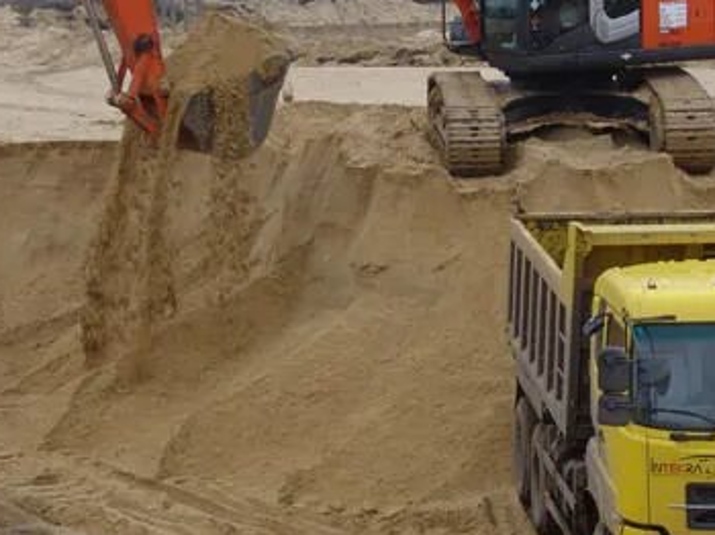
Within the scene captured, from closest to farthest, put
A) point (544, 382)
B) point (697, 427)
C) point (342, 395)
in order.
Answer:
point (697, 427) < point (544, 382) < point (342, 395)

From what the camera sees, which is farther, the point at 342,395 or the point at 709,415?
the point at 342,395

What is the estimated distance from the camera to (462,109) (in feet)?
64.4

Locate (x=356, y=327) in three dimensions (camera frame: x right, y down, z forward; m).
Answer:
(-0.01, 0.56, 18.86)

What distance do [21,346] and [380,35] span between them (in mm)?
28523

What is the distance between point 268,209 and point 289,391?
3352mm

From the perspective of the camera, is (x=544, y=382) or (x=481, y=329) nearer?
(x=544, y=382)

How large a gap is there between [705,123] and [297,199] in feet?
13.9

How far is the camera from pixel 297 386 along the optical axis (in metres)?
18.3

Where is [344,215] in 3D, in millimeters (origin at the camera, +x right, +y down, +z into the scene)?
(-132, -521, 20308)

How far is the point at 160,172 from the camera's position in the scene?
61.0 ft

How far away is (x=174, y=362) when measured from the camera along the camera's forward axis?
19.3 metres

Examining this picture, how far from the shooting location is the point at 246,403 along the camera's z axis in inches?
719

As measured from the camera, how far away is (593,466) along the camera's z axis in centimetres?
1257

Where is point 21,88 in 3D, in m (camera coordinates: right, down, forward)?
(-5.53, -2.95, 33.56)

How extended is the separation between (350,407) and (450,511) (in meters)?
2.07

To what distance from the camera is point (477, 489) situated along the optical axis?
16.5m

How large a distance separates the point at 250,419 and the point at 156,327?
70.5 inches

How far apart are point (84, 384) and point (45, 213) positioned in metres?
5.05

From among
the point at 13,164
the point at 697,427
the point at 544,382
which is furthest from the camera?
the point at 13,164

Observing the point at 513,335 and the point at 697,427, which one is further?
the point at 513,335

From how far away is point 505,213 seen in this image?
1911 centimetres

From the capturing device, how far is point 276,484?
17160 millimetres
